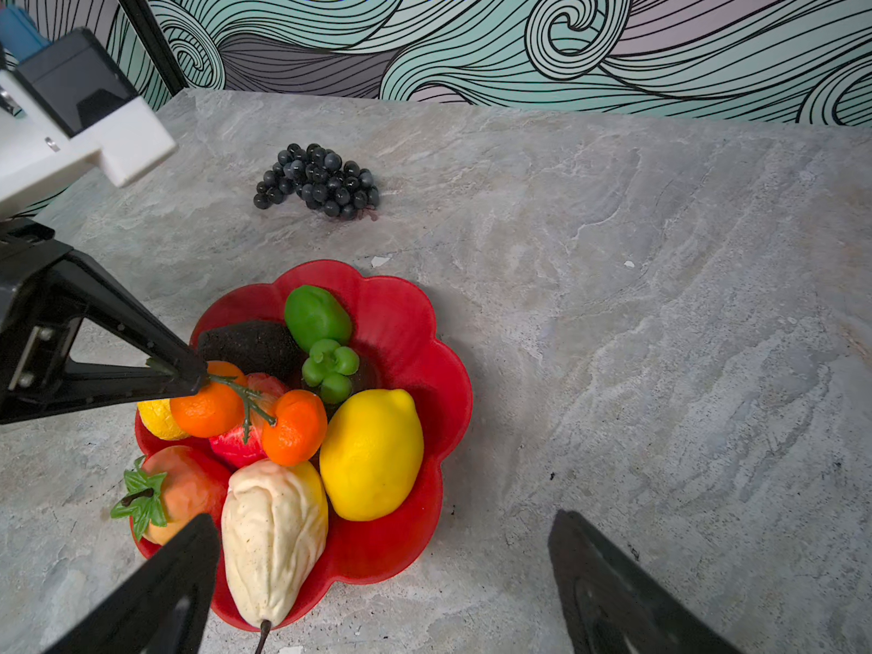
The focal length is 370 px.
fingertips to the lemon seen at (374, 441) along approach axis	11 cm
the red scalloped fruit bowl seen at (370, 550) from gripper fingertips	15 cm
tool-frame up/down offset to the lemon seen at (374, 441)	down: 7 cm
